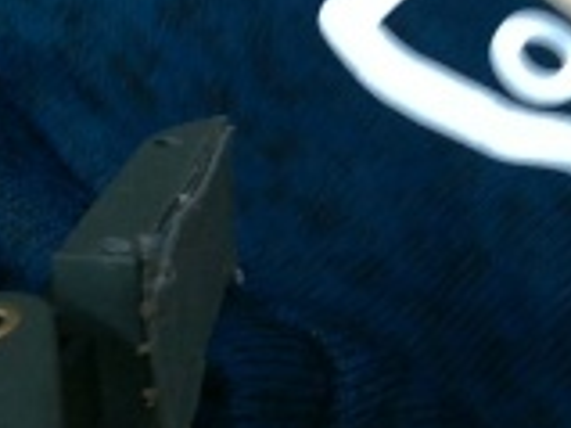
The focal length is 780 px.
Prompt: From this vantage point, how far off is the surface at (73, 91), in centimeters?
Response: Its depth is about 14.0 cm.

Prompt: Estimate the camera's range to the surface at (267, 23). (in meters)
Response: It's about 0.148 m away.

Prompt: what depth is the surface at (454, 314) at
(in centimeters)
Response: 12.9 cm, roughly.

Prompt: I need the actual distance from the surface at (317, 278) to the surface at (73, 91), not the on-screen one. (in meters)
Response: Best guess: 0.054 m.

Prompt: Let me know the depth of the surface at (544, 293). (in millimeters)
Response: The depth is 117 mm.

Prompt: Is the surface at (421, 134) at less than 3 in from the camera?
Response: No.

